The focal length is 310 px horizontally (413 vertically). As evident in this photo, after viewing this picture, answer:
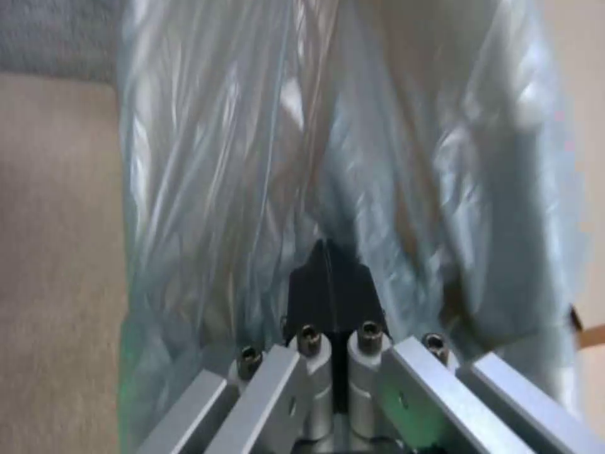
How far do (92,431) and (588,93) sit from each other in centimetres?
55.3

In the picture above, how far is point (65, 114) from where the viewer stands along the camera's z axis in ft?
1.376

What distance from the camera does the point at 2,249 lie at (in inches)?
13.50

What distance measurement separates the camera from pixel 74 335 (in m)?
0.354

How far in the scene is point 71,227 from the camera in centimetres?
38.5

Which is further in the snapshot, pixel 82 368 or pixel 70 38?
pixel 70 38

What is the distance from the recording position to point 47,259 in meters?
0.363

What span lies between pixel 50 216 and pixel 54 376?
14.7 cm

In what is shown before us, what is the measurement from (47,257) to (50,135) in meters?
0.129

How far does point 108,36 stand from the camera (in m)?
0.479

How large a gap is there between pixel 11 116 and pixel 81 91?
84mm

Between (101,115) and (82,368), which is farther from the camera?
(101,115)

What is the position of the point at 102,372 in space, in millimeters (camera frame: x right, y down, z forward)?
(-236, 127, 355)

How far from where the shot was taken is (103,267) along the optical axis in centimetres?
38.8

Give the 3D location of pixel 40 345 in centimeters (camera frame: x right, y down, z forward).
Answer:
(-29.4, 9.7, 33.7)

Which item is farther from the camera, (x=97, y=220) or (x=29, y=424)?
(x=97, y=220)

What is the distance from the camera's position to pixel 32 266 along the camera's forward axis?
13.93 inches

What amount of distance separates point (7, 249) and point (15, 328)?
7.0 cm

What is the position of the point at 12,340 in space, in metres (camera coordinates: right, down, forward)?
(-0.314, 0.091, 0.326)

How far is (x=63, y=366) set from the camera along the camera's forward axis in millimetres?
341

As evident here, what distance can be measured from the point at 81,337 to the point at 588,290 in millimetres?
531
